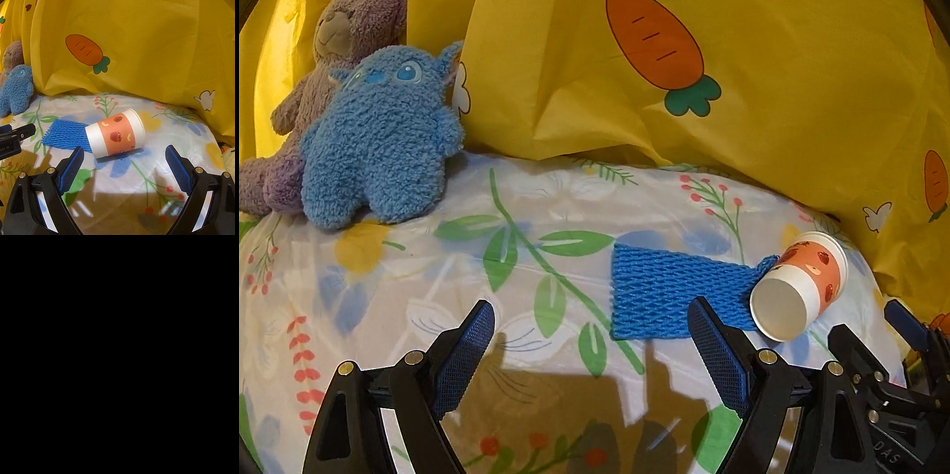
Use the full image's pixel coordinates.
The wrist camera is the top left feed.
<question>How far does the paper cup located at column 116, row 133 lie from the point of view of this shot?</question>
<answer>I'd say 154 mm.</answer>
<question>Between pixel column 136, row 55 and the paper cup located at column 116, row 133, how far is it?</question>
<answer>179 mm</answer>
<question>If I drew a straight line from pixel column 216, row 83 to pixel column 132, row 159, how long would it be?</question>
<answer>245 mm or so.</answer>
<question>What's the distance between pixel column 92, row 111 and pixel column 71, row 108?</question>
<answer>I'd say 68 mm.</answer>
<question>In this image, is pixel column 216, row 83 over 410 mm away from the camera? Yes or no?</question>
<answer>no</answer>
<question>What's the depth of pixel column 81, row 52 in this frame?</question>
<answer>The camera is 286 mm from pixel column 81, row 52.</answer>
